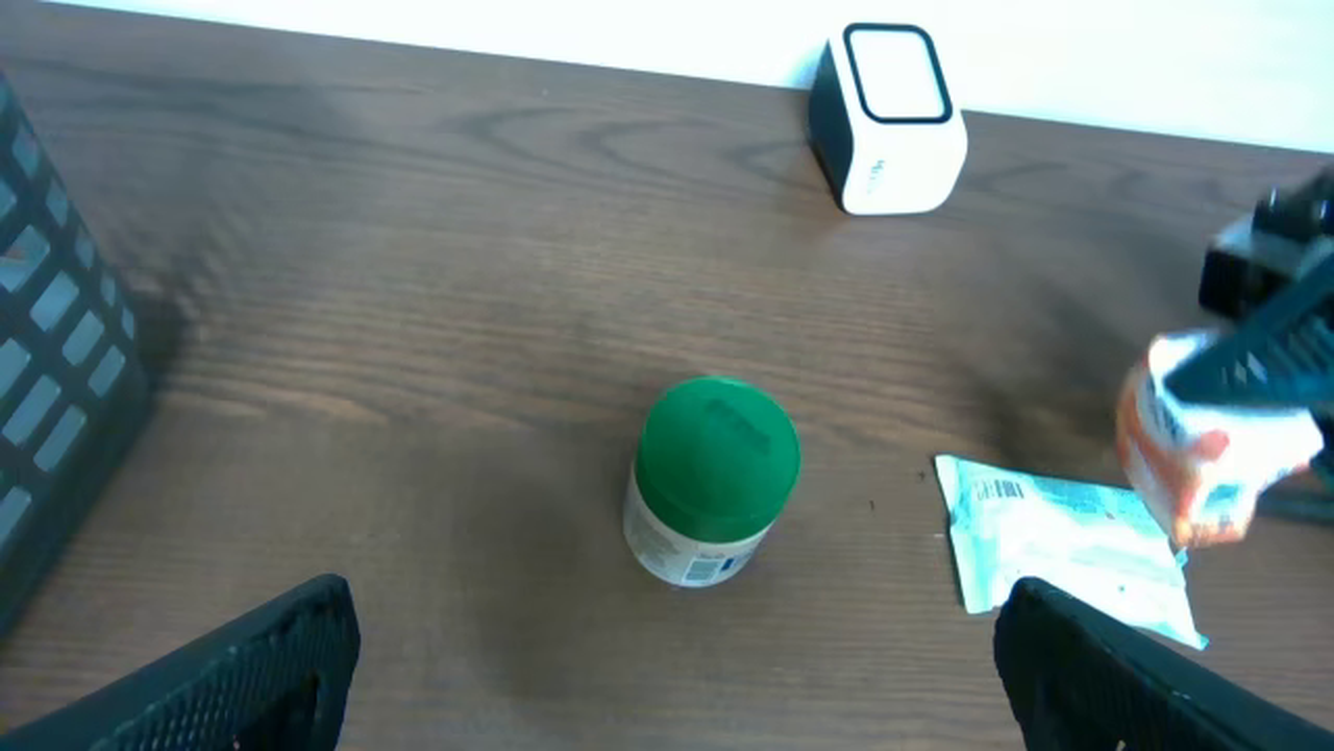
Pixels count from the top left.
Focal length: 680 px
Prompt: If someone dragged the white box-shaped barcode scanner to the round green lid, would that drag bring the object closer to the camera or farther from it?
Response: Closer.

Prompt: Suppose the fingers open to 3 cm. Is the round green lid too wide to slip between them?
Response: Yes.

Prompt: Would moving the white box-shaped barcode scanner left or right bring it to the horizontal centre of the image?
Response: Left.

